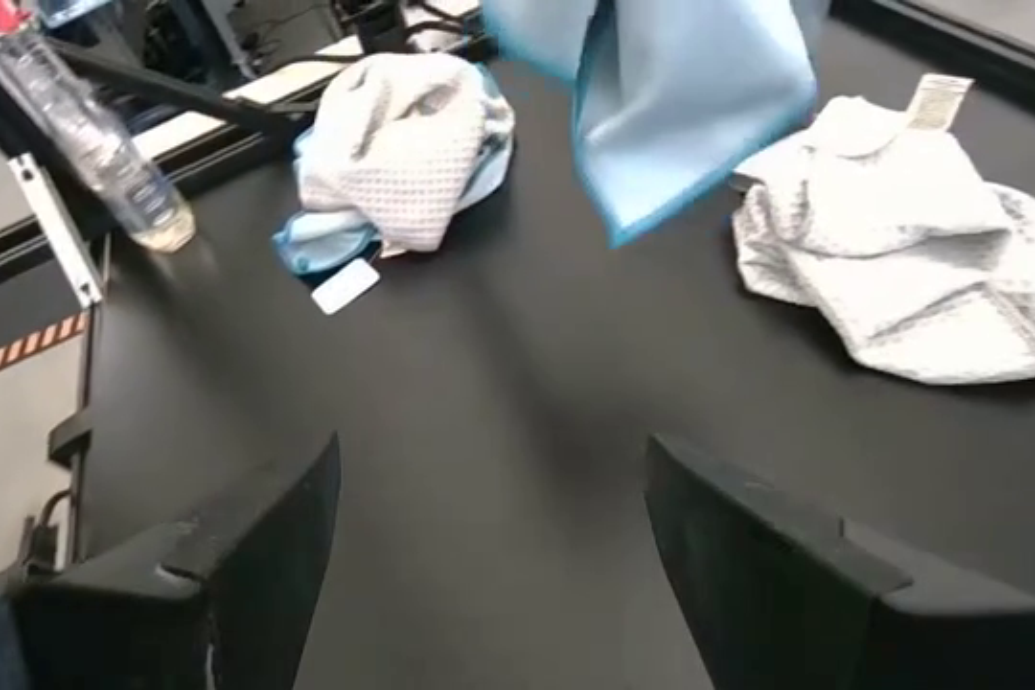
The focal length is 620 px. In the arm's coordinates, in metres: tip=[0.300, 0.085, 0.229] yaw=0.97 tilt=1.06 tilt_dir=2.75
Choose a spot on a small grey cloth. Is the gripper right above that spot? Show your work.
Small grey cloth: at (882, 238)
Going straight down, the gripper lands at: (634, 685)
Gap right in the picture ≈ 0.176 m
Gap up in the picture ≈ 0.204 m
Picture right, in the arm's axes = (cos(yaw), sin(yaw)) = (cos(0.97), sin(0.97)) = (0.565, 0.825)
Picture up, in the arm's axes = (-sin(yaw), cos(yaw)) = (-0.825, 0.565)
Move = gap right × picture right + gap up × picture up = 0.176 × (0.565, 0.825) + 0.204 × (-0.825, 0.565) = (-0.069, 0.260) m
Target = tip + move = (0.300, 0.085) + (-0.069, 0.260) = (0.231, 0.345) m
Distance to move = √((-0.069)² + 0.260²) = 0.269 m
Lined up (within 0.02 m)? 0.269 ≥ 0.02, so no
